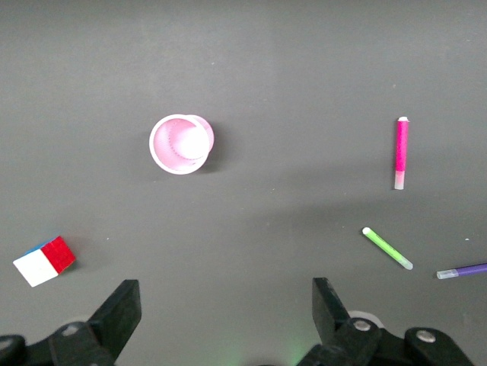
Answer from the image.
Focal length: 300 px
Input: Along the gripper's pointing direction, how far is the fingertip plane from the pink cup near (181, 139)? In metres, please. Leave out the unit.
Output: 0.383
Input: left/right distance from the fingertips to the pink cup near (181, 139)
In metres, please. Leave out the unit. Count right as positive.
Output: -0.107
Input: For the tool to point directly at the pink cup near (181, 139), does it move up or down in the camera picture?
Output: up
